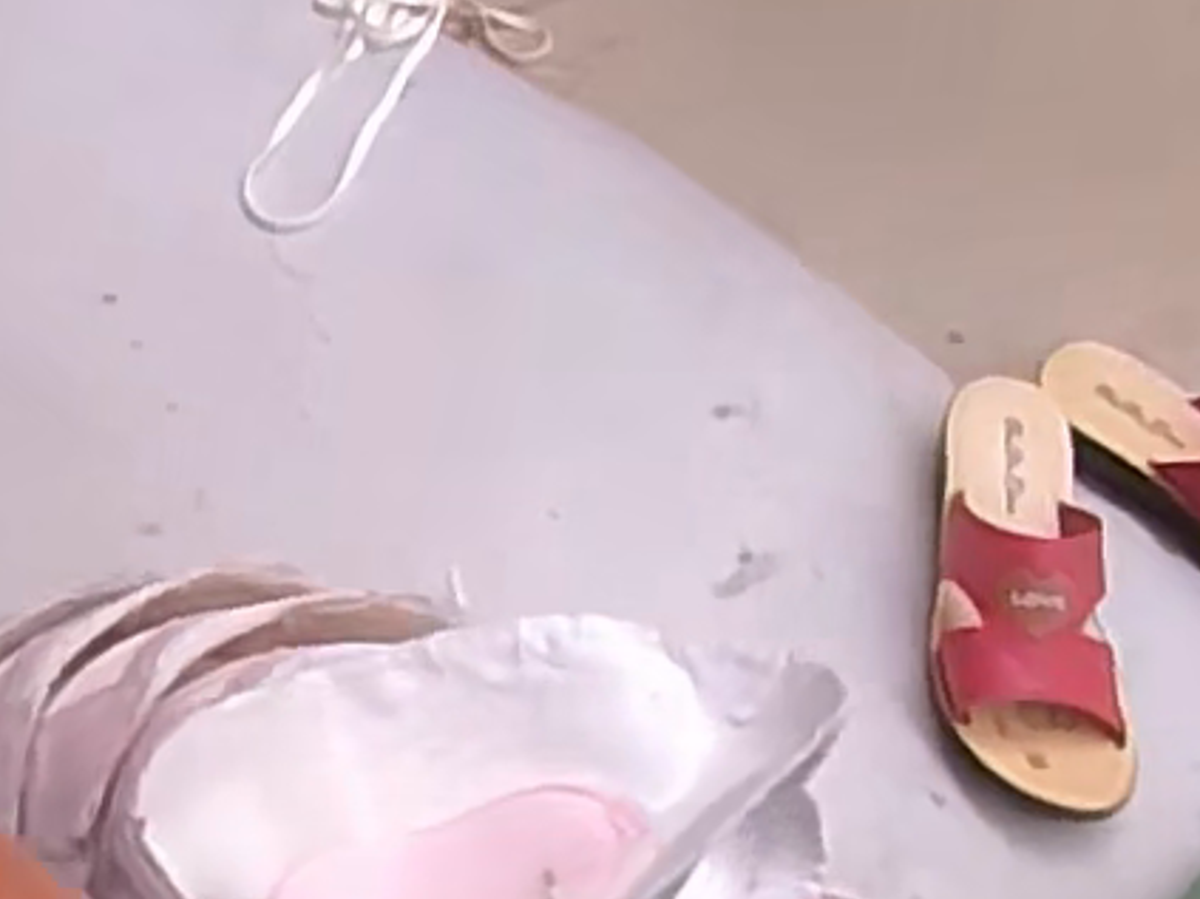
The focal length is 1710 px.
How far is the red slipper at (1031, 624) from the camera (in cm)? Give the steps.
Edge pixels: (993, 375), (1054, 809)
Physical span parallel to the image plane ~ 21.2 cm
Span in the image = sqrt((1054 - 993)**2 + (809 - 375)**2) = 438 px
Depth = focal length * physical span / span in the image = 1710 * 21.2 / 438 = 82.8 cm
